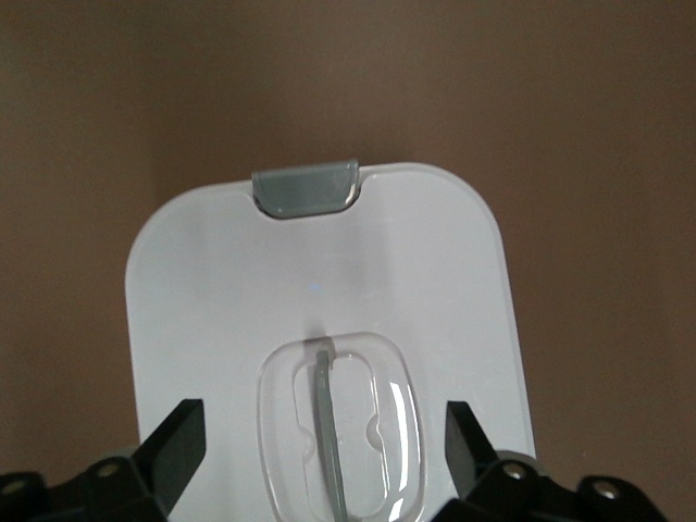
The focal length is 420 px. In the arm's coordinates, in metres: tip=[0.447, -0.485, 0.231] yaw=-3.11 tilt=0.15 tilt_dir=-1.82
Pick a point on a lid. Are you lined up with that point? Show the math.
Lid: pixel (324, 332)
Spot straight below the gripper: (328, 376)
Offset right in the picture: about -0.002 m
Offset up in the picture: about 0.027 m
Picture right, in the arm's axes = (cos(yaw), sin(yaw)) = (cos(-3.11), sin(-3.11)) = (-1.000, -0.032)
Picture up, in the arm's axes = (-sin(yaw), cos(yaw)) = (0.032, -1.000)
Move = offset right * picture right + offset up * picture up = -0.002 * (-1.000, -0.032) + 0.027 * (0.032, -1.000) = (0.003, -0.027) m
Goal = tip + move = (0.447, -0.485) + (0.003, -0.027) = (0.450, -0.512) m
Length of the move = sqrt(0.003^2 + (-0.027)^2) = 0.027 m
Lined up (within 0.02 m)? 0.027 >= 0.02, so no
